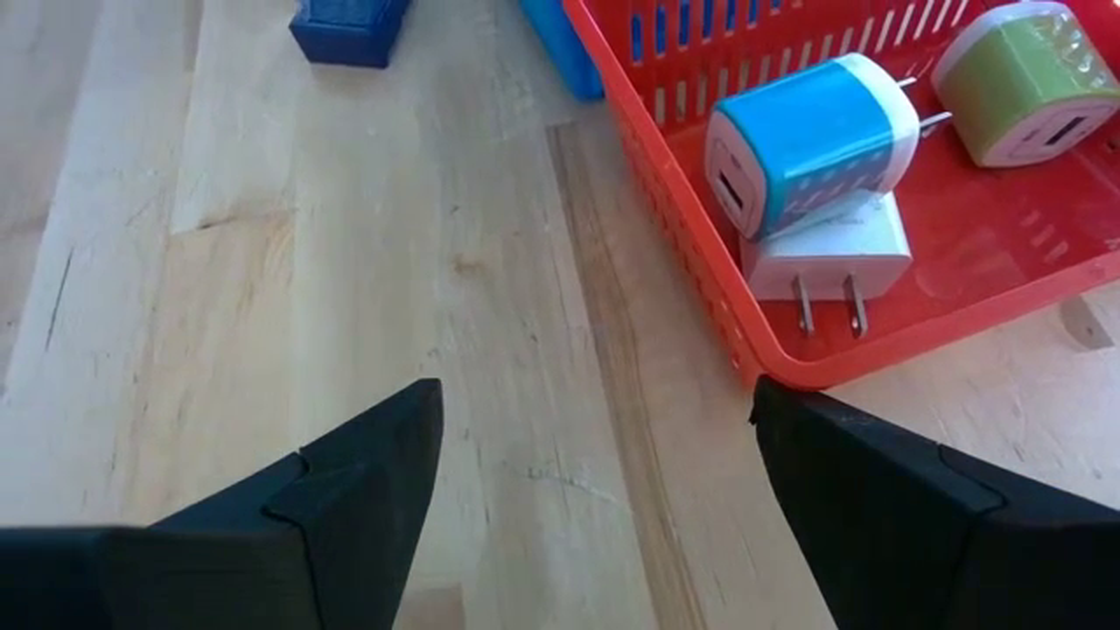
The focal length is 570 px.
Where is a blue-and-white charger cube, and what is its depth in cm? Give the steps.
Location: (811, 137)
Endpoints: (787, 78), (834, 207)
Size in pixels = √((834 − 787)² + (207 − 78)²) = 137 px
Real size ≈ 3.0 cm
Depth = focal length × real size ÷ size in pixels = 570 × 3.0 ÷ 137 = 12.5 cm
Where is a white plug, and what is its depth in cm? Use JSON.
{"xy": [830, 261], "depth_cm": 13.5}
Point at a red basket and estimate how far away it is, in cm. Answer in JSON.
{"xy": [1012, 230], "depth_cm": 15.9}
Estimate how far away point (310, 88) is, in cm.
21.6
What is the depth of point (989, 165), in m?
0.163
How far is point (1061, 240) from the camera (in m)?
0.157
